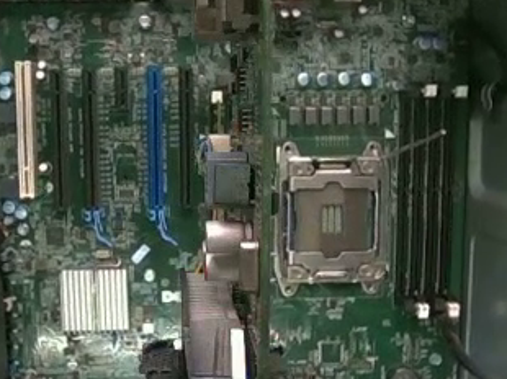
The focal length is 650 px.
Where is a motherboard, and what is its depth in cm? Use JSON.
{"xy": [121, 116], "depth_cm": 41.6}
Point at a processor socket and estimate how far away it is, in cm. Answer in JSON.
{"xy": [332, 226], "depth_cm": 42.6}
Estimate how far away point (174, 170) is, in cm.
41.9
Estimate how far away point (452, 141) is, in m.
0.424
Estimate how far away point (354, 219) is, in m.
0.426
